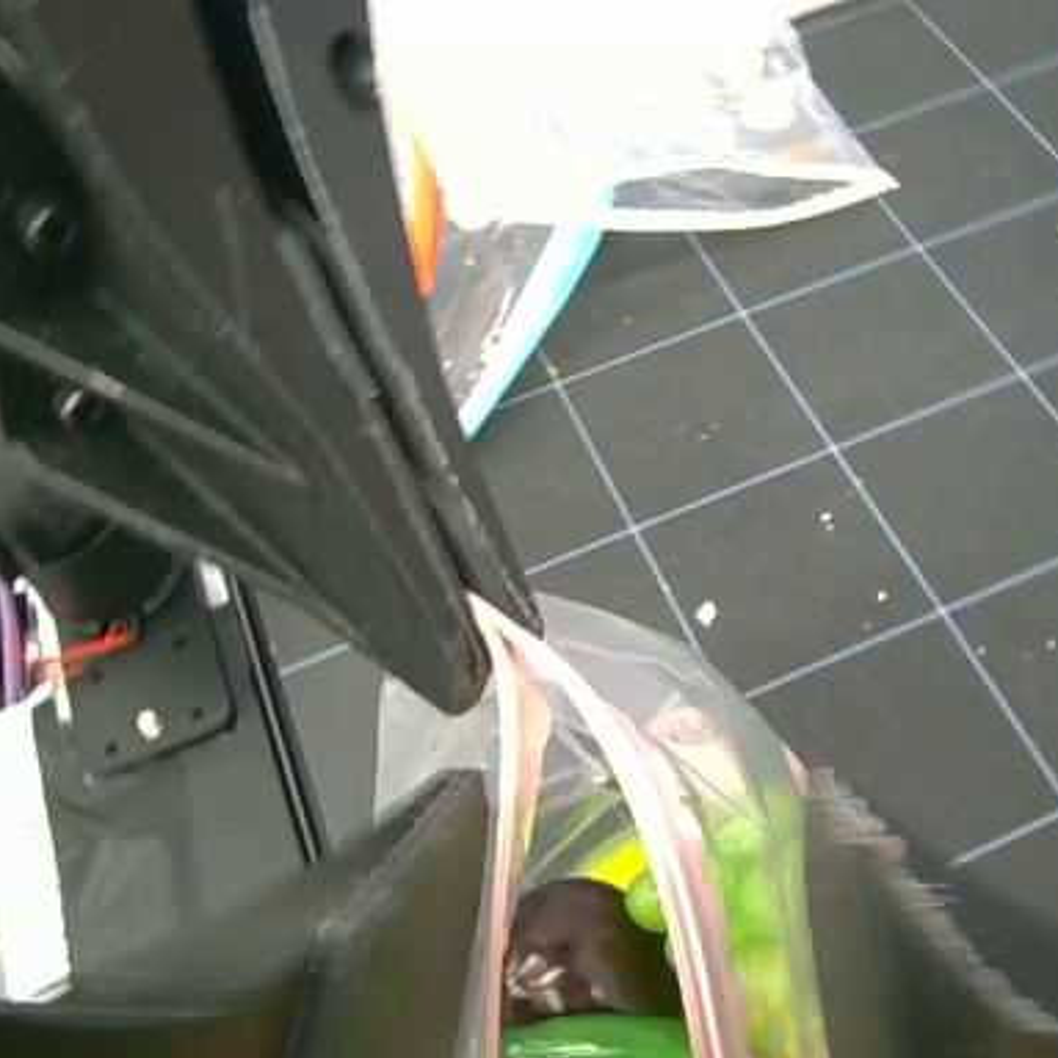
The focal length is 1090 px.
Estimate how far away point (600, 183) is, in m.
0.584
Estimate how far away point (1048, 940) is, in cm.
8.6
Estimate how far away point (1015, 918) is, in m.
0.092
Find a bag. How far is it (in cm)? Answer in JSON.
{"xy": [562, 111], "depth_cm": 61.9}
